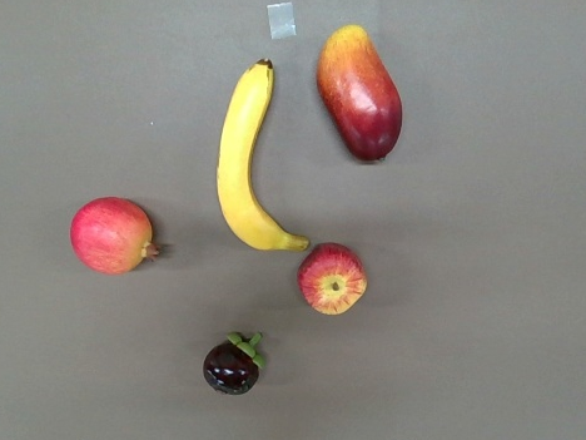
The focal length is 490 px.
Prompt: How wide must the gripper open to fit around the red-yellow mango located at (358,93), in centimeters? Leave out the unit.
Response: 6.1

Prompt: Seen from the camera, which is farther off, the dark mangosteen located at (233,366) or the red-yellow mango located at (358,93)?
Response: dark mangosteen

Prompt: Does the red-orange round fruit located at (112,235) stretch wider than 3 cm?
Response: yes

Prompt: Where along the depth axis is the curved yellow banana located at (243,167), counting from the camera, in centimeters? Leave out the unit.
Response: 46.8

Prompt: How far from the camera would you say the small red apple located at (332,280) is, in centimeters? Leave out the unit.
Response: 47.1

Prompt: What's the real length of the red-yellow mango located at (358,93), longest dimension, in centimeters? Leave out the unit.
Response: 11.6

